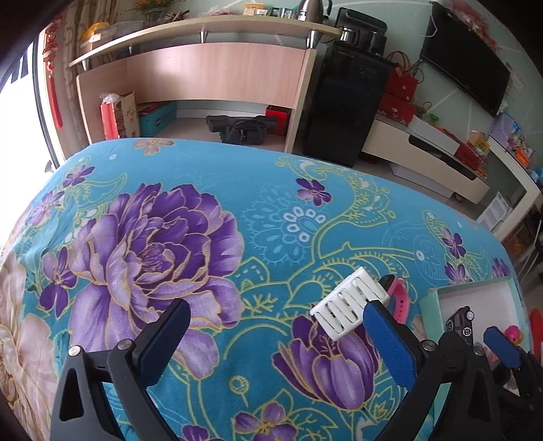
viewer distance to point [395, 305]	7 in
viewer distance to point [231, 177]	9 in
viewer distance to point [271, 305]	6 in
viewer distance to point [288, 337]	6 in
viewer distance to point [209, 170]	10 in
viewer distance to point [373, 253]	8 in
